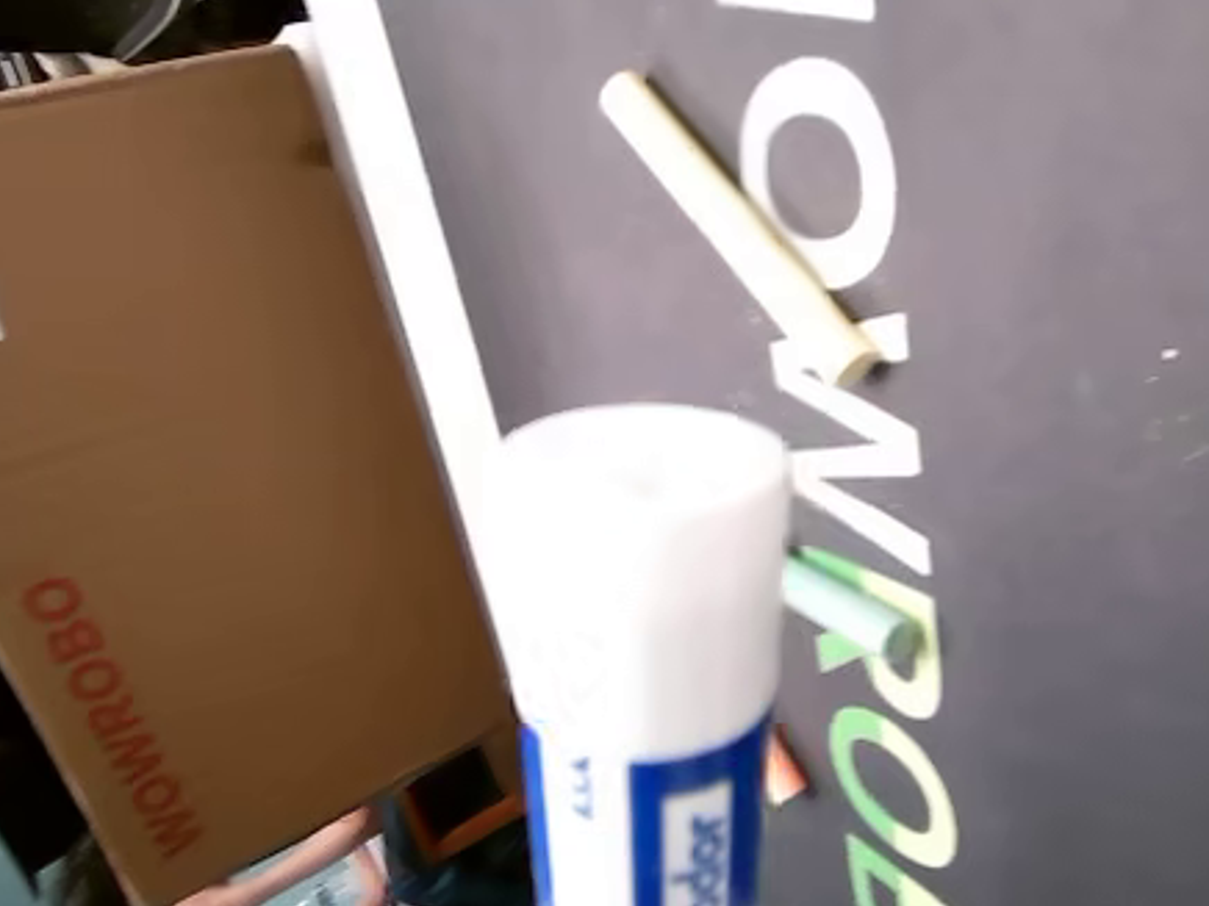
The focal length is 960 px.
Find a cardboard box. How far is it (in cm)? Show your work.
Pixel: (112, 447)
Endpoints: (28, 87), (268, 850)
Apparent span = √((268 − 28)² + (850 − 87)²) = 800 px
Real span ≈ 39.9 cm
Depth = focal length × real span ÷ apparent span = 960 × 39.9 ÷ 800 = 47.9 cm
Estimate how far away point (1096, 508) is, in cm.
14.3
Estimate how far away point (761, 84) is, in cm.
17.0
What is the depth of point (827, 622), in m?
0.199
